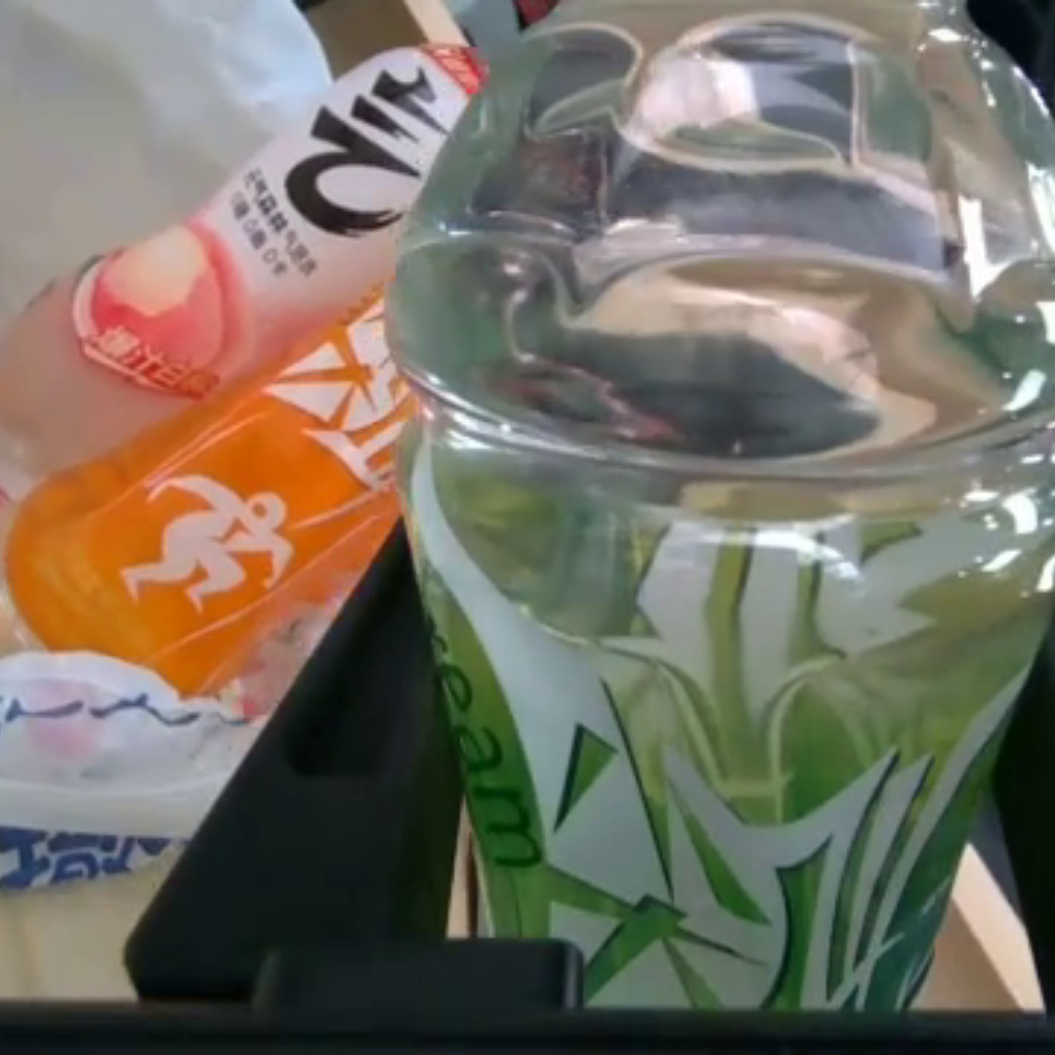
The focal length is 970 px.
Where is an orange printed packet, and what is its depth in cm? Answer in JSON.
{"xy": [215, 528], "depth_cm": 21.8}
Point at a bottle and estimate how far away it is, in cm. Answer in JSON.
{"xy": [147, 326], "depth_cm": 27.1}
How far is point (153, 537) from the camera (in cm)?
21.8
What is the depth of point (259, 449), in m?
0.22
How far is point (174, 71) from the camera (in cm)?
31.1
